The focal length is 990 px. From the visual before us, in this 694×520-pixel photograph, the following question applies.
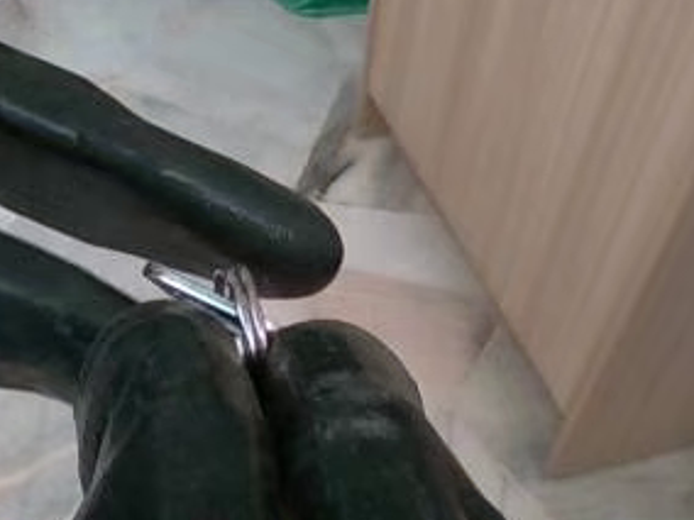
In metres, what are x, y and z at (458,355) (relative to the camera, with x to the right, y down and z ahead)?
(0.121, 0.108, 1.120)

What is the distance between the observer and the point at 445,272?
1206 millimetres

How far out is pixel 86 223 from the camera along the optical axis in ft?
0.550

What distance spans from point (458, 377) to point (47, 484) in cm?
45.5

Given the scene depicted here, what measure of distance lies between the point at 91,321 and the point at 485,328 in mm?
1051

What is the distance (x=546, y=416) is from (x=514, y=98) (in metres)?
0.346

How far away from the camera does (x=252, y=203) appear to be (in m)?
0.152

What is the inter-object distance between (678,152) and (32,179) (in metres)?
0.646

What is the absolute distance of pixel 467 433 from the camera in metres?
1.050

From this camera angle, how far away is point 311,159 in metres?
1.323

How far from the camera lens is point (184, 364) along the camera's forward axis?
7.7cm

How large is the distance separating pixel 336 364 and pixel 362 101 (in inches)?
49.45

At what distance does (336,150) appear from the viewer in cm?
134.2

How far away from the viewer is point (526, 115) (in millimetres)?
932

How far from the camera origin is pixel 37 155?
0.156 meters

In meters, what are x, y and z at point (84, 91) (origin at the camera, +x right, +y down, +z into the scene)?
(-0.044, -0.028, 0.159)

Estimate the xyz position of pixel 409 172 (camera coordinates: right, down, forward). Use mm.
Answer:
(78, -115, 1323)

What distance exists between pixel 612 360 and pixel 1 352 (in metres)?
0.816
